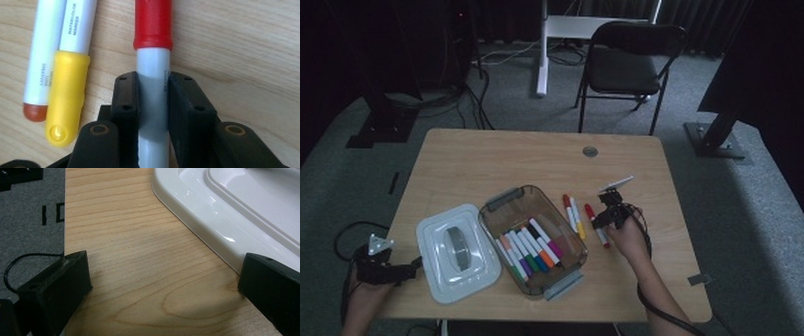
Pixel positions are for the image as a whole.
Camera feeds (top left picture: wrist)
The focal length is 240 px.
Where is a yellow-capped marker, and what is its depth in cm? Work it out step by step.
Pixel: (67, 87)
Endpoints: (60, 147), (72, 53)
Apparent size = √((72 − 60)² + (147 − 53)²) = 95 px
Physical size ≈ 4.6 cm
Depth = focal length × physical size / apparent size = 240 × 4.6 / 95 = 11.6 cm
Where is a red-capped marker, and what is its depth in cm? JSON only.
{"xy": [153, 4], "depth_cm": 8.8}
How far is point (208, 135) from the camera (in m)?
0.073
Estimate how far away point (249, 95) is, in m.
0.109
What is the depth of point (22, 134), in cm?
13.7
